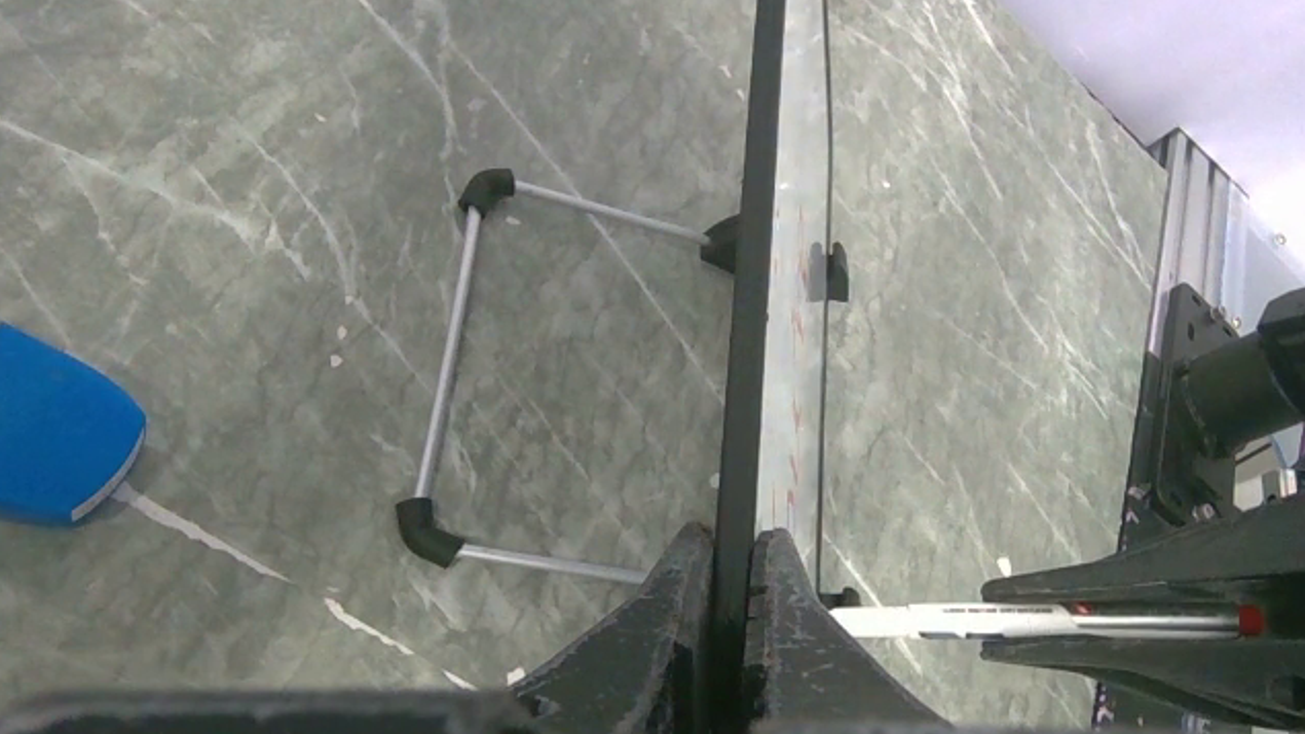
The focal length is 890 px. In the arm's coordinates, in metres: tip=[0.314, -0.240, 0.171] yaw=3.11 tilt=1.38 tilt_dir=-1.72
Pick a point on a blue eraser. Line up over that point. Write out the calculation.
Blue eraser: at (25, 426)
Going straight down, the gripper lands at: (478, 695)
Gap right in the picture ≈ -0.130 m
Gap up in the picture ≈ 0.050 m
Picture right, in the arm's axes = (cos(yaw), sin(yaw)) = (cos(3.11), sin(3.11)) = (-1.000, 0.032)
Picture up, in the arm's axes = (-sin(yaw), cos(yaw)) = (-0.032, -1.000)
Move = gap right × picture right + gap up × picture up = -0.130 × (-1.000, 0.032) + 0.050 × (-0.032, -1.000) = (0.128, -0.054) m
Target = tip + move = (0.314, -0.240) + (0.128, -0.054) = (0.442, -0.294) m
Length of the move = √(0.128² + (-0.054)²) = 0.139 m
Lined up to begin with (within 0.02 m)? 0.139 ≥ 0.02, so no
